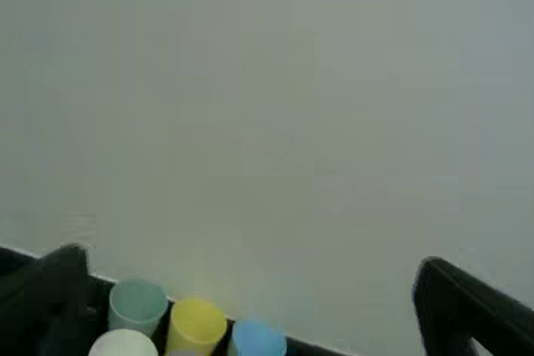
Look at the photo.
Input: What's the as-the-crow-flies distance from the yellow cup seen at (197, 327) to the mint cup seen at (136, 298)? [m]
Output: 0.093 m
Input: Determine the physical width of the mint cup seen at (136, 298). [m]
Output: 0.074 m
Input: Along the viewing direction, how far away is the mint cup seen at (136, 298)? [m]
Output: 0.500 m
